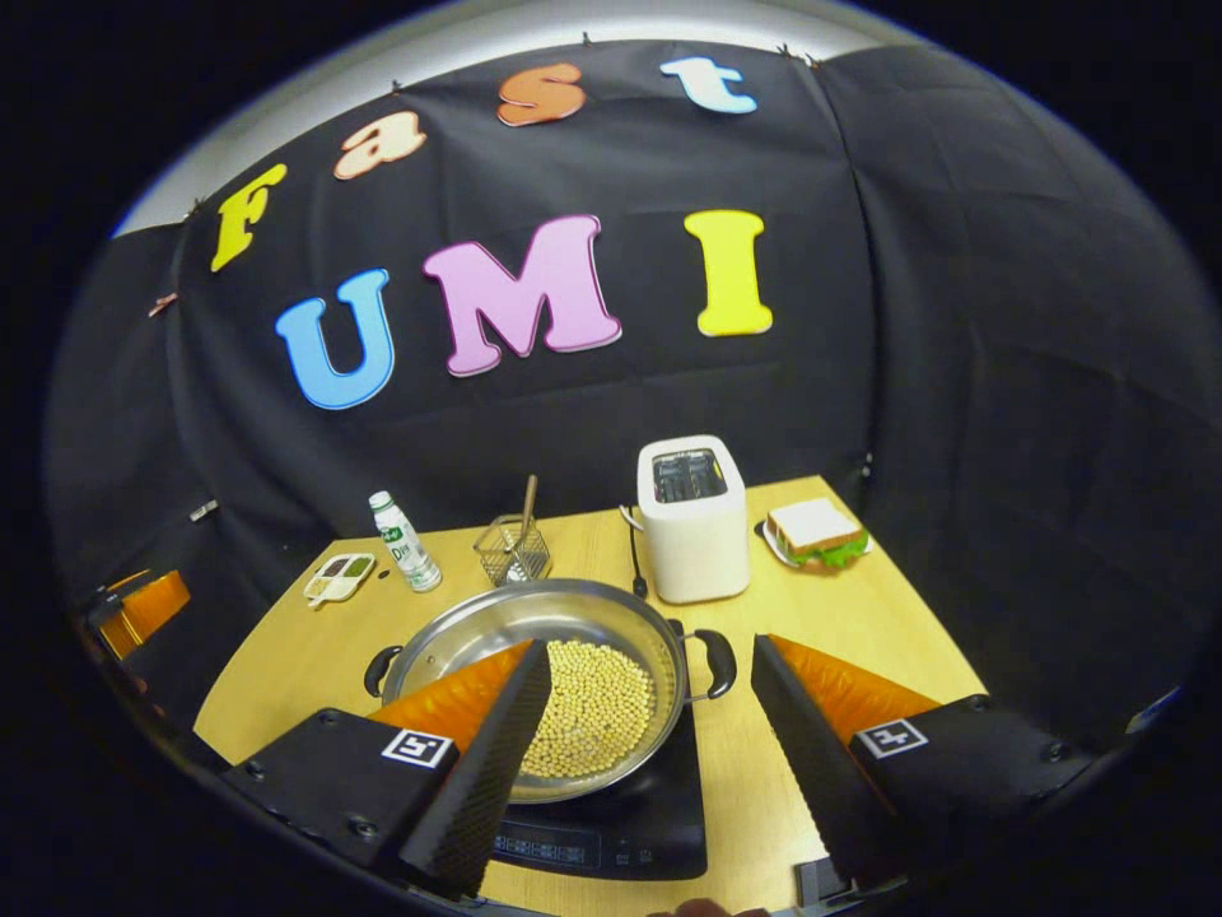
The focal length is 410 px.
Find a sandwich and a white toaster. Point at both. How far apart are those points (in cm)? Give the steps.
Sandwich: pixel (815, 533), depth ≈ 51.5 cm
White toaster: pixel (690, 485), depth ≈ 51.1 cm
Gap across the image ≈ 18.9 cm
Depth gap = 51.5 - 51.1 = 0.4 cm
Straight-line distance = √(gap across the image² + depth gap²) = √(18.9² + 0.4²) = 18.9 cm
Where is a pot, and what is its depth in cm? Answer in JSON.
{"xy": [555, 609], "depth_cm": 41.7}
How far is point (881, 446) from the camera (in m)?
0.918
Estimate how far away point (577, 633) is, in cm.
40.1
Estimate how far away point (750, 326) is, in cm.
80.5
